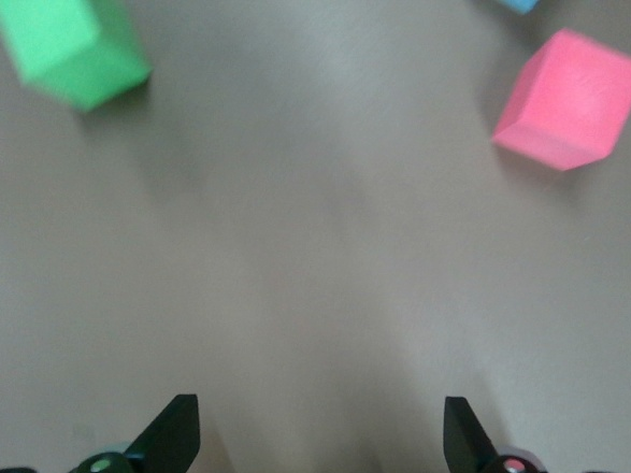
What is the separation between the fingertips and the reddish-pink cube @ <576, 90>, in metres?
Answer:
About 0.247 metres.
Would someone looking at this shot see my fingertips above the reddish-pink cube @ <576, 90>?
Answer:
No.
